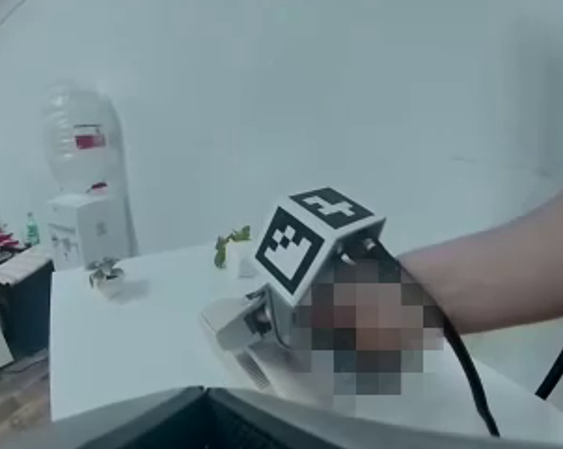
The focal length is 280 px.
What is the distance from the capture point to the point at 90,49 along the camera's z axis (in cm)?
103.9

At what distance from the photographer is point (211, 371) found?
0.359 meters

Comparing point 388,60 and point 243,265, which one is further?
point 388,60

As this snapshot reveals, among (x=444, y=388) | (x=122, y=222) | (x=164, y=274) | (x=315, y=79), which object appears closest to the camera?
(x=444, y=388)

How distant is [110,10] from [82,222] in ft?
3.267

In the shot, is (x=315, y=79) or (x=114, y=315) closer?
(x=114, y=315)

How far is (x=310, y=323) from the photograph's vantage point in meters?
0.219

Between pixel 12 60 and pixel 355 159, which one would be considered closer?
pixel 355 159

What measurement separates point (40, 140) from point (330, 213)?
1.941 metres

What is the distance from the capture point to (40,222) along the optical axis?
1.193 m

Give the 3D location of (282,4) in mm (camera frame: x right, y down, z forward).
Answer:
(41, -702, 804)

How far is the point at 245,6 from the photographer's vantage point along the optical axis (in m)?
0.833

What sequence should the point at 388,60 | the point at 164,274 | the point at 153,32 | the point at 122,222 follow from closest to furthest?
1. the point at 164,274
2. the point at 388,60
3. the point at 153,32
4. the point at 122,222

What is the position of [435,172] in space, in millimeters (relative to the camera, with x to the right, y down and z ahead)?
(452, -153, 820)

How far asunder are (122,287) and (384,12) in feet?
3.358

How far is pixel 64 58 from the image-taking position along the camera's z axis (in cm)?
110.0

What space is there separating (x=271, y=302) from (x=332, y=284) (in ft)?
0.174

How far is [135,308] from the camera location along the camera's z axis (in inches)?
18.57

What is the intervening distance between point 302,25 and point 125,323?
95.5 centimetres

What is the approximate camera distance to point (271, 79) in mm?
883

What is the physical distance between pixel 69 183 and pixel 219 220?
697 mm

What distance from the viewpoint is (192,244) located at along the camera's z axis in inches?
45.09

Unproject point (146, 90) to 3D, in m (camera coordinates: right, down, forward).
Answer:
(-0.529, -0.575, 1.021)
